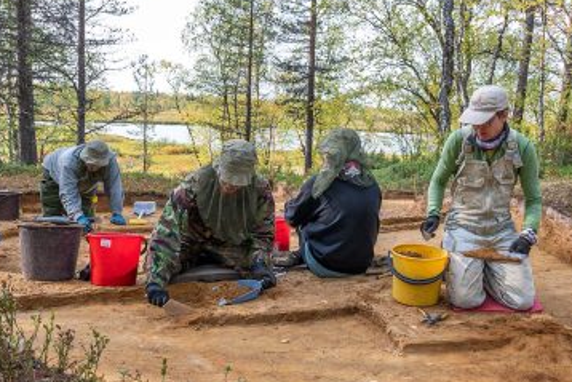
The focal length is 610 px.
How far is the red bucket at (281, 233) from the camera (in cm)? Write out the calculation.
Edges: (282, 216), (282, 251)
Physical size: about 37.1 cm
Size in pixels = 251 - 216 = 35 px
Distance from the camera = focal length * physical size / size in pixels = 610 * 37.1 / 35 = 646.6 cm
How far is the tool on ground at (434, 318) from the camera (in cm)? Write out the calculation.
Edges: (421, 317), (448, 317)
Physical size: about 17.9 cm
Size in pixels = 448 - 421 = 27 px
Distance from the camera = focal length * physical size / size in pixels = 610 * 17.9 / 27 = 404.4 cm
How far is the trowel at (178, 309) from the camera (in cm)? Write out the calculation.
Edges: (164, 304), (191, 314)
Physical size: about 19.8 cm
Size in pixels = sqrt((191 - 164)^2 + (314 - 304)^2) = 29 px
Distance from the camera = focal length * physical size / size in pixels = 610 * 19.8 / 29 = 416.5 cm
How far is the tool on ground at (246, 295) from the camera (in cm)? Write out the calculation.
Edges: (219, 299), (262, 291)
Physical size: about 32.8 cm
Size in pixels = sqrt((262 - 219)^2 + (299 - 291)^2) = 44 px
Distance from the camera = focal length * physical size / size in pixels = 610 * 32.8 / 44 = 454.7 cm
